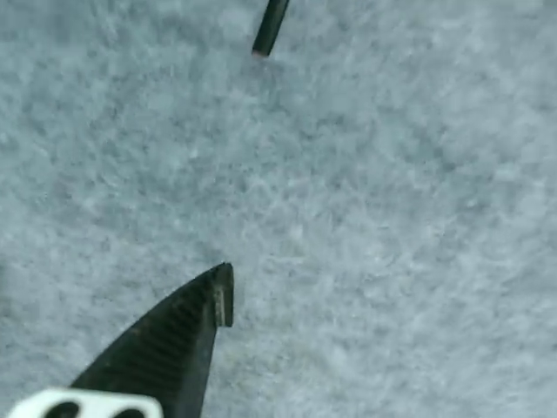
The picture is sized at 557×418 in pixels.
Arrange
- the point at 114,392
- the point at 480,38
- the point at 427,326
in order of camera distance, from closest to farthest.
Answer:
the point at 114,392
the point at 480,38
the point at 427,326

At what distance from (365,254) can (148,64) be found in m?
0.093

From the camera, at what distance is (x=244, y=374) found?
0.154m

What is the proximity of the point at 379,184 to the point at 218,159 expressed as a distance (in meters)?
0.053

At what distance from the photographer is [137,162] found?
0.417 ft

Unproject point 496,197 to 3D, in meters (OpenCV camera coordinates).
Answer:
(0.073, -0.003, 0.130)

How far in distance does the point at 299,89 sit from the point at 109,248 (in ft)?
0.274

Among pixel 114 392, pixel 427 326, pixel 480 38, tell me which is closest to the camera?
pixel 114 392

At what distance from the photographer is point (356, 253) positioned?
13.7 cm

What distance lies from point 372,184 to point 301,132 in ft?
0.095

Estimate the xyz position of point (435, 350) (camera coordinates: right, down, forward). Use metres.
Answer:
(0.061, 0.054, 0.149)

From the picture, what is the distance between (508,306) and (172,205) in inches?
4.90

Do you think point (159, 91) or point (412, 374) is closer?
point (159, 91)

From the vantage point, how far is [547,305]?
0.469 feet

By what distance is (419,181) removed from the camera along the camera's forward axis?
0.129m

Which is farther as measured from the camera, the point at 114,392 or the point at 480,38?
the point at 480,38

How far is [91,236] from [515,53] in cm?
14.5

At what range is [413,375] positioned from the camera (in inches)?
6.04

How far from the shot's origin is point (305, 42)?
0.380ft

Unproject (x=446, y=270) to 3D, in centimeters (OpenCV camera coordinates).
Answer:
(6.1, 2.3, 13.9)

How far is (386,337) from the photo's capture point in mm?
148

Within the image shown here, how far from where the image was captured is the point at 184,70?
118mm
